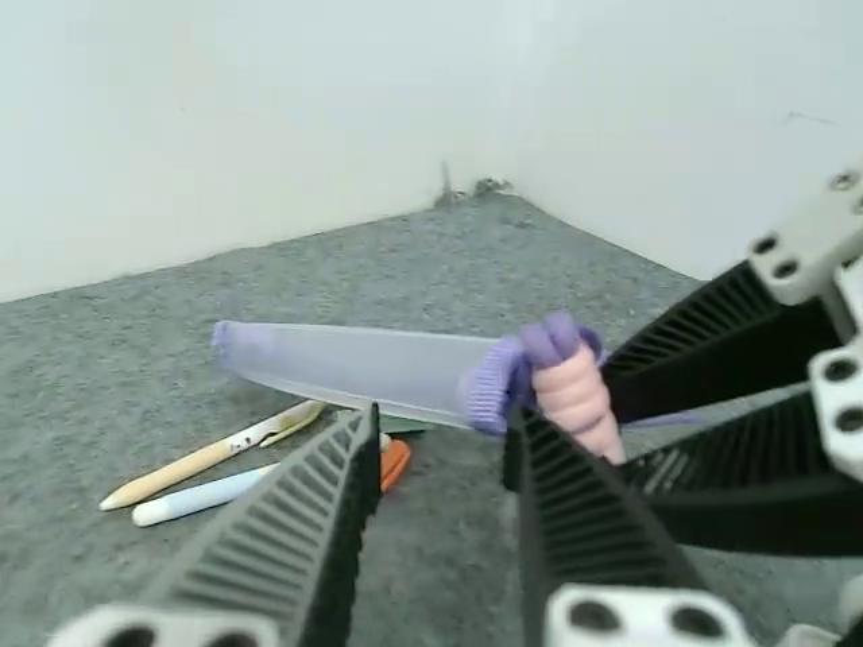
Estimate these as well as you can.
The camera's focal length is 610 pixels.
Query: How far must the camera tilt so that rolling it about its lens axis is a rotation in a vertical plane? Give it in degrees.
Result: 31
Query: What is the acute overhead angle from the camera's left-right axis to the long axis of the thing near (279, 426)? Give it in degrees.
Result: 45
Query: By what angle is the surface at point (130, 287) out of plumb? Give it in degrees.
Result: 90
